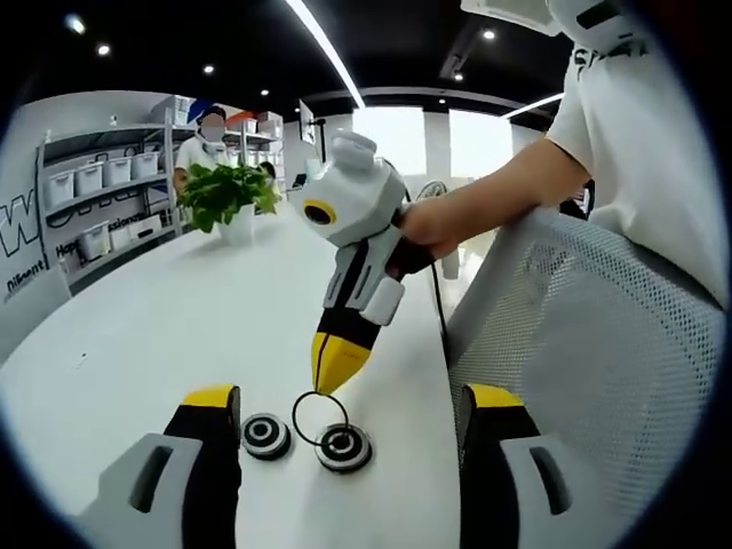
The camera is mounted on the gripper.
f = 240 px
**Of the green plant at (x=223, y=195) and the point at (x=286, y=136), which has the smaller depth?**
The green plant at (x=223, y=195) is closer.

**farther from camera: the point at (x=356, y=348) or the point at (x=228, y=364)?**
The point at (x=228, y=364) is further.

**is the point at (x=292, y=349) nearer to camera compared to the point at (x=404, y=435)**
no

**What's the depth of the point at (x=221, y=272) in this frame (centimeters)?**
That's 51.6 cm.

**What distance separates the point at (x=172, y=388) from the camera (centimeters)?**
Its depth is about 19.9 cm.

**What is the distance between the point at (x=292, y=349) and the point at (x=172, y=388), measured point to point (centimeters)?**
Looks like 16.6 cm.

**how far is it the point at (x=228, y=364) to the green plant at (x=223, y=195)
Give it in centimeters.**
Roughly 62.0 cm in a straight line.

